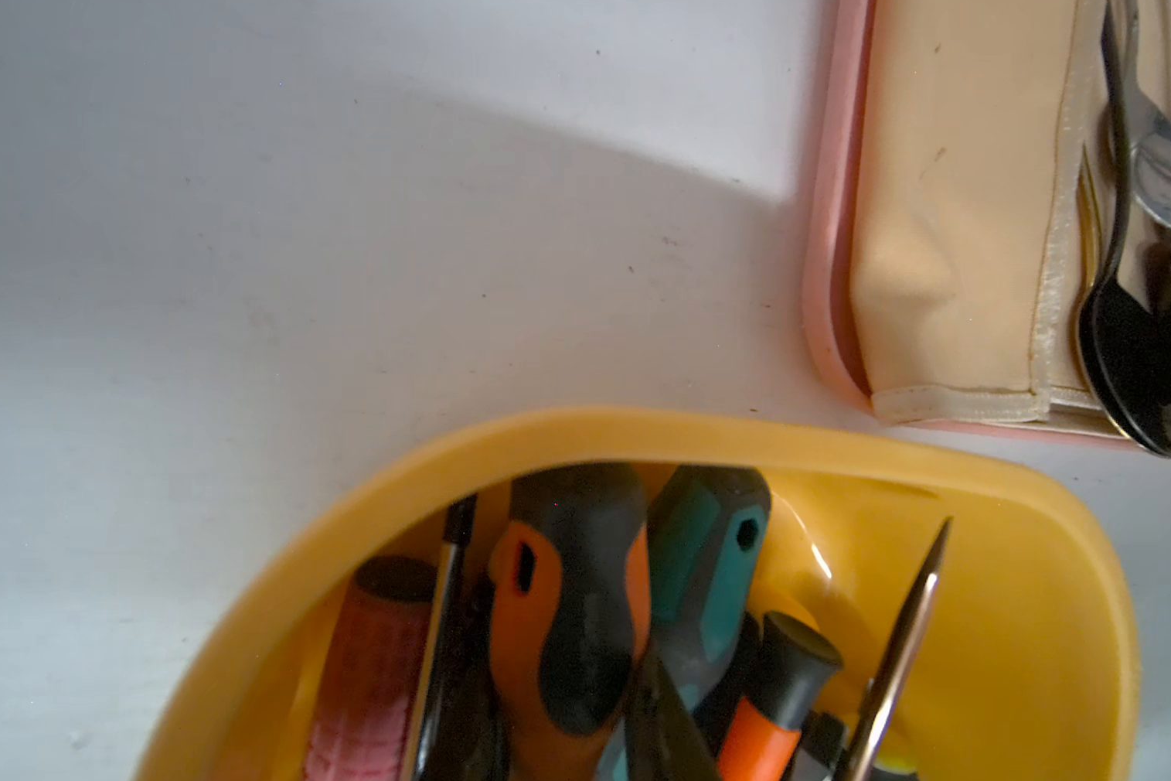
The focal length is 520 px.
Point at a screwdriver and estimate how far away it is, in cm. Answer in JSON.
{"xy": [566, 564], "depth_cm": 7.5}
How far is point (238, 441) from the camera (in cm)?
10.5
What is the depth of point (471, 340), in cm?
11.7
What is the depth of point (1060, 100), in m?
0.156
